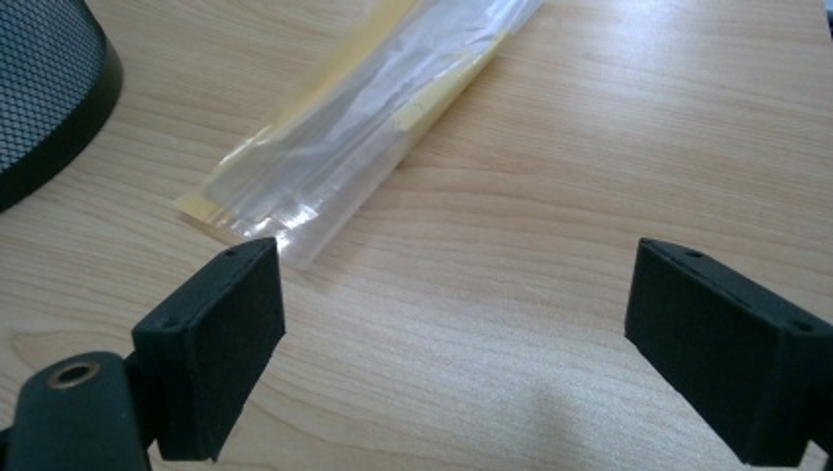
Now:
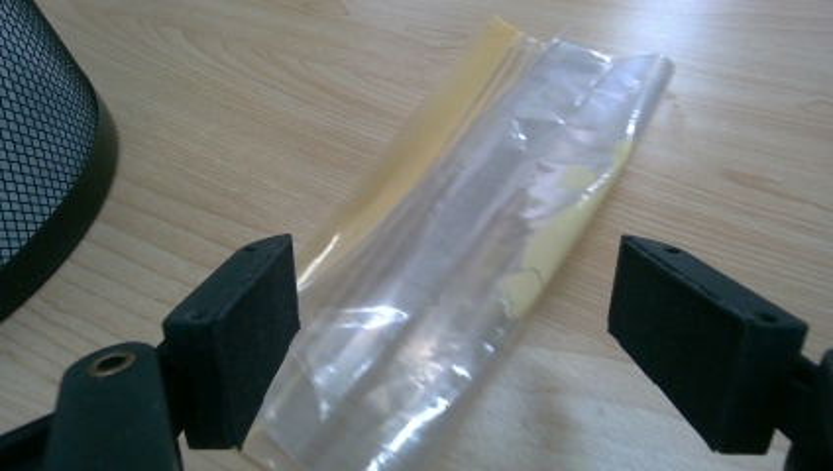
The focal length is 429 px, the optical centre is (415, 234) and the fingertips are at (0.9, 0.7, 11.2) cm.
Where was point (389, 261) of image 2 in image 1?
[327, 120]
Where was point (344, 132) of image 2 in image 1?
[296, 49]
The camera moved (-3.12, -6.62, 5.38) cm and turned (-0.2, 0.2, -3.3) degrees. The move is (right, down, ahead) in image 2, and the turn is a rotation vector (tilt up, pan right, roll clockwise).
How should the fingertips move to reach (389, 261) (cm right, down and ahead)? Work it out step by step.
In image 1: (327, 120)
Lens distortion: small
With the camera's turn undone = (327, 120) rotated by (0.2, -0.2, 3.3) degrees = (332, 113)
Disparity in y = 113 − 261 = -148 px
Pixels from centre = 113 − 234 = -121 px
Depth = (focal length × move down − pixels from centre × move ahead) / disparity = (429 × (-6.62) − (-121) × 5.38) / (-148) = (-2839.98 − (-650.98)) / (-148) = -2189 / (-148) = 14.8 cm
Right of the camera = (x − centre x) × depth / focal length = (389 − 415) × 14.8 / 429 = -0.9 cm
Down from the camera = (y − centre y) × depth / focal length = (261 − 234) × 14.8 / 429 = 0.9 cm
From the fingertips = (right, down, depth) − fingertips = (-0.9, 0.9, 14.8) − (0.9, 0.7, 11.2) = (-1.8, 0.2, 3.6) cm
Is that point where the fingertips would close? no
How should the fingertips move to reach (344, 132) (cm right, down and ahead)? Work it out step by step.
In image 1: (296, 49)
Lens distortion: small
With the camera's turn undone = (296, 49) rotated by (0.2, -0.2, 3.3) degrees = (305, 40)
Disparity in y = 40 − 132 = -92 px
Pixels from centre = 40 − 234 = -194 px
Depth = (focal length × move down − pixels from centre × move ahead) / disparity = (429 × (-6.62) − (-194) × 5.38) / (-92) = (-2839.98 − (-1043.72)) / (-92) = -1796.26 / (-92) = 19.5 cm
Right of the camera = (x − centre x) × depth / focal length = (344 − 415) × 19.5 / 429 = -3.2 cm
Down from the camera = (y − centre y) × depth / focal length = (132 − 234) × 19.5 / 429 = -4.6 cm
From the fingertips = (right, down, depth) − fingertips = (-3.2, -4.6, 19.5) − (0.9, 0.7, 11.2) = (-4.1, -5.3, 8.3) cm
Is that point where the fingertips would close? no
